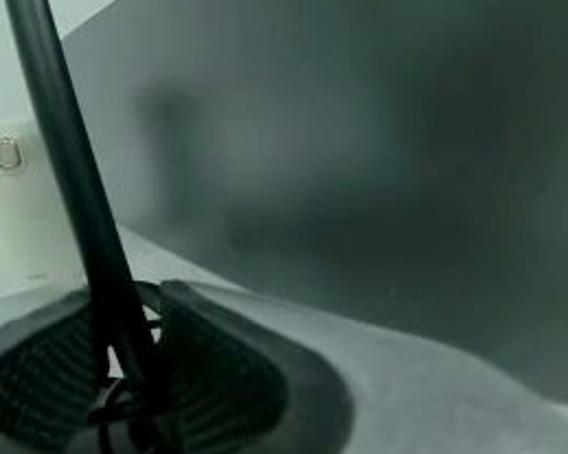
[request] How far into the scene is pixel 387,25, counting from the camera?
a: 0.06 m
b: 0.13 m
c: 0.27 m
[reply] b
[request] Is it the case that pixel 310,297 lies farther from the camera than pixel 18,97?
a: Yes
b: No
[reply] b
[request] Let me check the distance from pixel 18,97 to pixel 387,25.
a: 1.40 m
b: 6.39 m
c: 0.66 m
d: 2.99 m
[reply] a
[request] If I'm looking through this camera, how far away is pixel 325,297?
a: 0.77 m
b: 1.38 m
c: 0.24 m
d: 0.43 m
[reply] c
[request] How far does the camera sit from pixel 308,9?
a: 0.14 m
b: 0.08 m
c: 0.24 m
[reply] a
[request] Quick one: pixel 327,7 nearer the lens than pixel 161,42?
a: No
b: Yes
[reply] b
